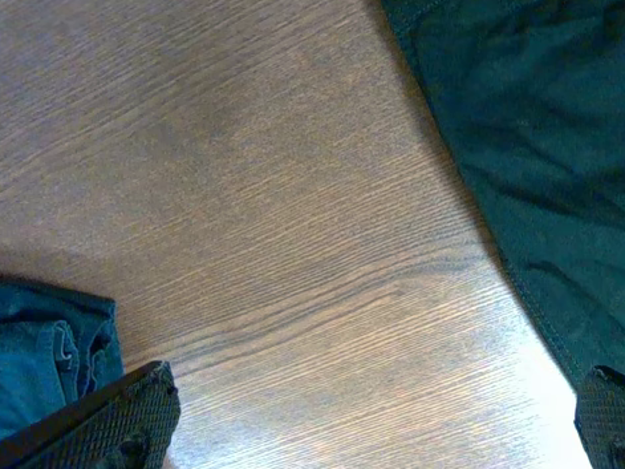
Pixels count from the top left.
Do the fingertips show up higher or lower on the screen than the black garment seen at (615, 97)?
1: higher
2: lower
2
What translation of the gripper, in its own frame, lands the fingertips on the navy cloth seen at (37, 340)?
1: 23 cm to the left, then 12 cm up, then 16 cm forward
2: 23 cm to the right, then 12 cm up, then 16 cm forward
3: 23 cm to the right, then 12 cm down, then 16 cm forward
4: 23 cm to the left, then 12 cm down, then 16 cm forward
4
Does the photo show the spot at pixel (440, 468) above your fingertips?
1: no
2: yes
1
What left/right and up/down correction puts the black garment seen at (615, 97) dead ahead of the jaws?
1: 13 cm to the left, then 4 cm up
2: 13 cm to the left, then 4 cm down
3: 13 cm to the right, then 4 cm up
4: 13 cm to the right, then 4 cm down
3
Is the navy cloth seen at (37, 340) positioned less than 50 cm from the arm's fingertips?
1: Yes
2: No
1
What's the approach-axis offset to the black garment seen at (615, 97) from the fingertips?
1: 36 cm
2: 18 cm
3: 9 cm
2
